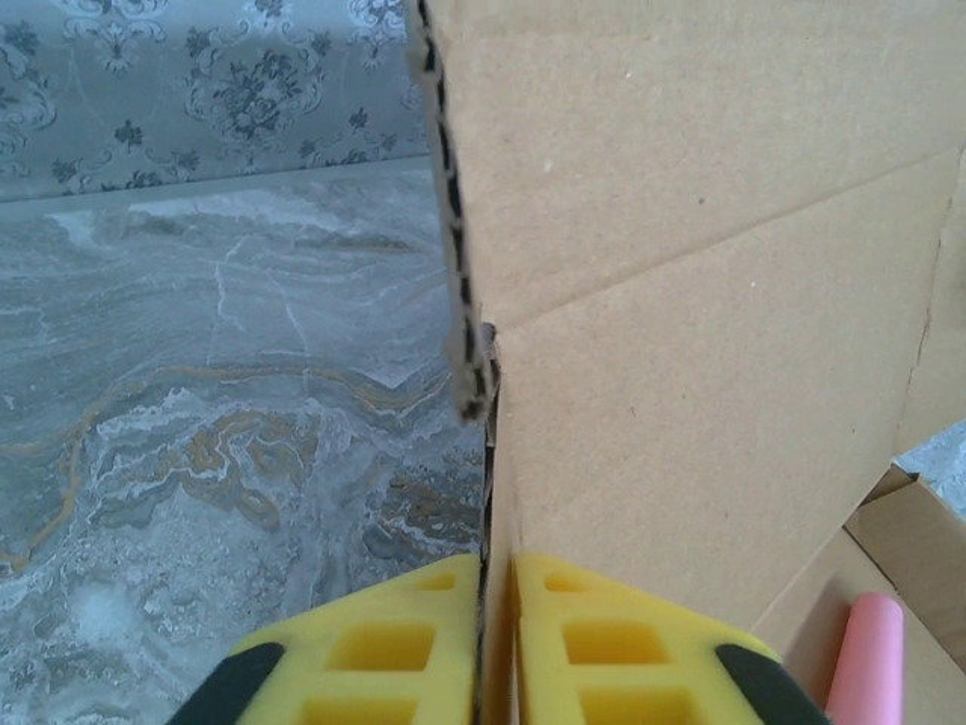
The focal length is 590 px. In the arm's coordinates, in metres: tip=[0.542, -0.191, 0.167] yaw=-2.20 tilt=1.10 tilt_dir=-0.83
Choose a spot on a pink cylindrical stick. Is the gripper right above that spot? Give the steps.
Pink cylindrical stick: at (880, 653)
Spot straight below the gripper: (342, 690)
Gap right in the image ≈ 0.221 m
Gap up in the image ≈ 0.021 m
Image right, in the arm's axes = (cos(yaw), sin(yaw)) = (cos(-2.20), sin(-2.20)) = (-0.589, -0.808)
Image up, in the arm's axes = (-sin(yaw), cos(yaw)) = (0.808, -0.589)
Move = gap right · image right + gap up · image up = 0.221 · (-0.589, -0.808) + 0.021 · (0.808, -0.589) = (-0.113, -0.191) m
New position = tip + move = (0.542, -0.191) + (-0.113, -0.191) = (0.429, -0.382) m
Length of the move = √((-0.113)² + (-0.191)²) = 0.222 m
Lined up (within 0.02 m)? 0.222 ≥ 0.02, so no
